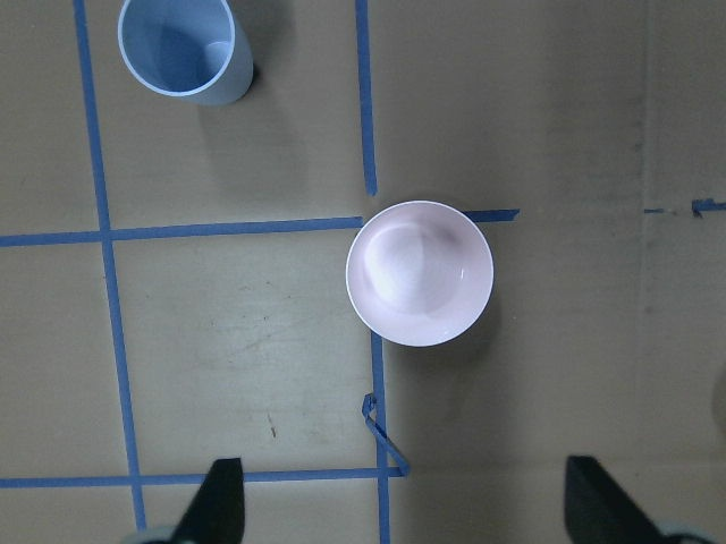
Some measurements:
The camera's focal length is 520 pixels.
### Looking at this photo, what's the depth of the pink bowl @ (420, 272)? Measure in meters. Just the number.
0.468

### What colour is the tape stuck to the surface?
blue

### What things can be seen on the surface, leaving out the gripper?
a bowl, a cup and strips of tape

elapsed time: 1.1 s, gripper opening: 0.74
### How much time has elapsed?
1.1 s

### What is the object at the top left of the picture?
a blue cup

